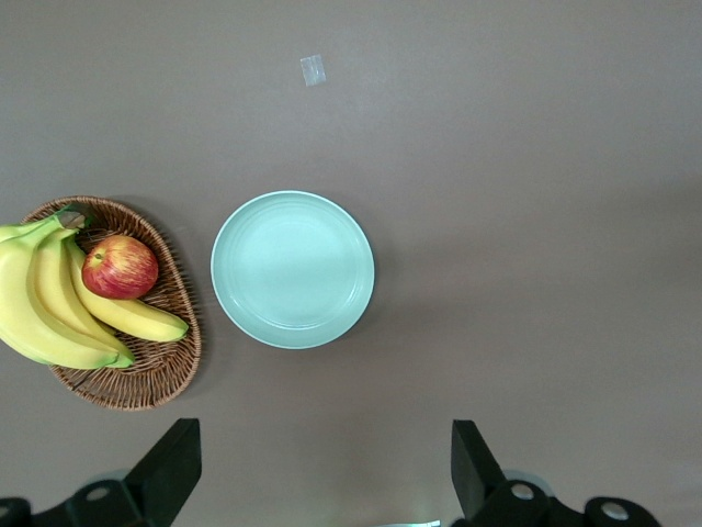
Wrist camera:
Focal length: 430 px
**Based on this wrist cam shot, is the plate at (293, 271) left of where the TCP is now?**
yes

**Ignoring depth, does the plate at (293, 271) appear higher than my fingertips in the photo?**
yes

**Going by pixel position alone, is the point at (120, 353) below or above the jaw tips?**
above

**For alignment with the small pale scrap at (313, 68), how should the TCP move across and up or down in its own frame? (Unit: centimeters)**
left 3.7 centimetres / up 26.1 centimetres

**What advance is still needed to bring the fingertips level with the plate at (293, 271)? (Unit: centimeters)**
37.5 centimetres

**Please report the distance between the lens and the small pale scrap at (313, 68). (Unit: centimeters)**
48.3 centimetres

